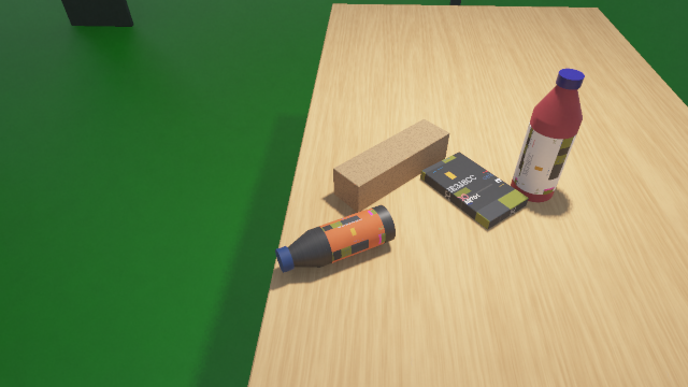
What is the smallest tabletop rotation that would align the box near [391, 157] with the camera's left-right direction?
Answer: about 41°
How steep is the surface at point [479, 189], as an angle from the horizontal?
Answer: about 0°
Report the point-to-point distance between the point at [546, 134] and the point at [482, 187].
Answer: about 11.6 centimetres
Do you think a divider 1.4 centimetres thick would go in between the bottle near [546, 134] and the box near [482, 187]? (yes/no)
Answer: no
